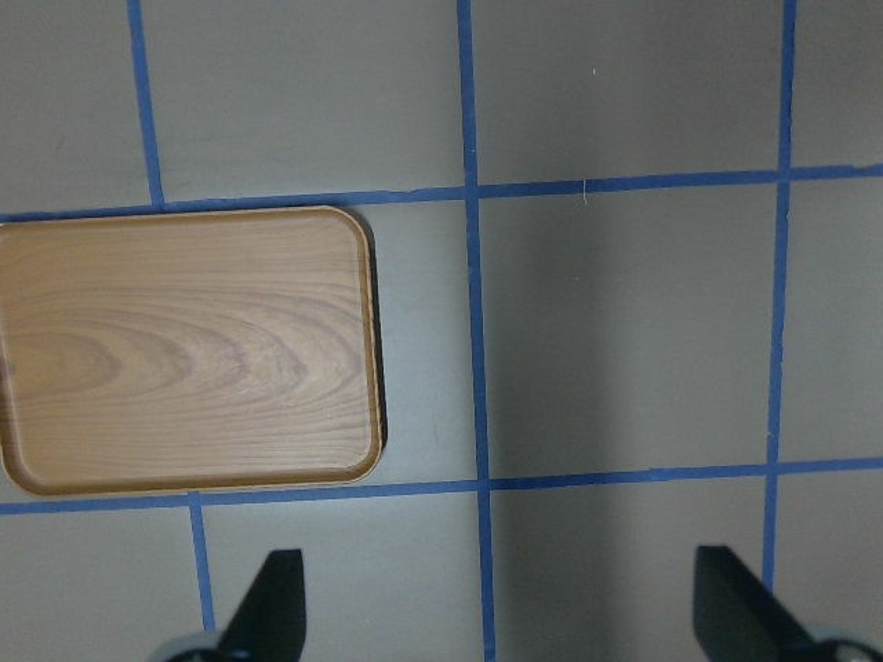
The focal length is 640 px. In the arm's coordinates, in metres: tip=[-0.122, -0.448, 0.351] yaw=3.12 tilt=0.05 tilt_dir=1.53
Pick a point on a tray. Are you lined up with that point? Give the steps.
Tray: at (185, 350)
Spot straight below the gripper: (461, 334)
Error right in the picture ≈ -0.222 m
Error up in the picture ≈ -0.012 m
Picture right, in the arm's axes = (cos(yaw), sin(yaw)) = (cos(3.12), sin(3.12)) = (-1.000, 0.022)
Picture up, in the arm's axes = (-sin(yaw), cos(yaw)) = (-0.022, -1.000)
Move = error right · picture right + error up · picture up = -0.222 · (-1.000, 0.022) + (-0.012) · (-0.022, -1.000) = (0.222, 0.007) m
Goal = tip + move = (-0.122, -0.448) + (0.222, 0.007) = (0.100, -0.441) m
Length of the move = √(0.222² + 0.007²) = 0.222 m
Lined up (within 0.02 m)? 0.222 ≥ 0.02, so no
